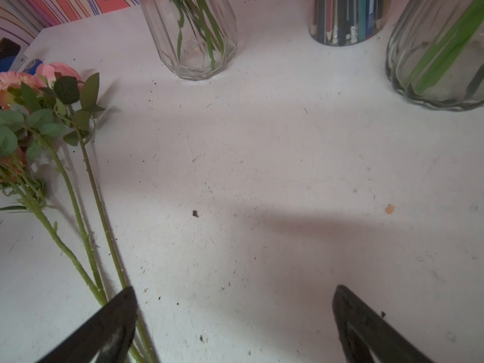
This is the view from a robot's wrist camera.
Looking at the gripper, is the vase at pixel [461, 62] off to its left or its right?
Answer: right
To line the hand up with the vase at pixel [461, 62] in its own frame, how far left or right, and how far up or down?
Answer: 0.160 meters right, 0.094 meters up
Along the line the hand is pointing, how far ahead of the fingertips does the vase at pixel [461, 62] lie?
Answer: 0.104 meters
